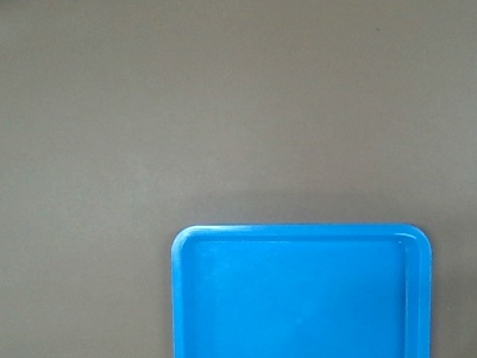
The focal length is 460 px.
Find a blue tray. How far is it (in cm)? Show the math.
Location: (299, 318)
Edge pixels: (173, 326), (428, 324)
Size in the image = √((428 - 173)² + (326 - 324)²) = 255 px
Physical size ≈ 33.1 cm
Distance = focal length × physical size / size in the image = 460 × 33.1 / 255 = 59.7 cm
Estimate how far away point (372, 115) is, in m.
0.604
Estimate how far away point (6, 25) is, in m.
0.631
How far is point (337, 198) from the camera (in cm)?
61.5
